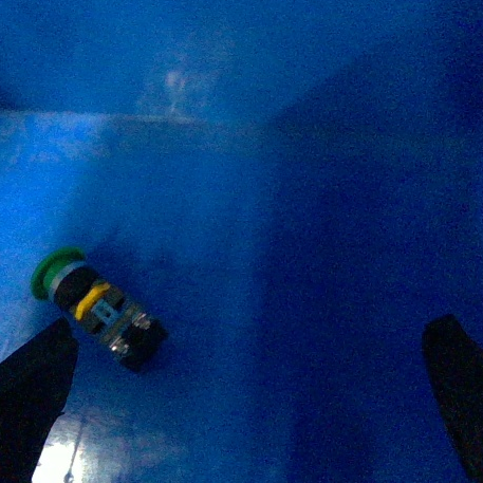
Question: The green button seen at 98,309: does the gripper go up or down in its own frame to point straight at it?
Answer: The gripper should go down.

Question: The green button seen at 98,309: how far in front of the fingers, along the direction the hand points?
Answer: Around 94 mm forward.

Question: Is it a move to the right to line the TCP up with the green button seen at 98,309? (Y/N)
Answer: N

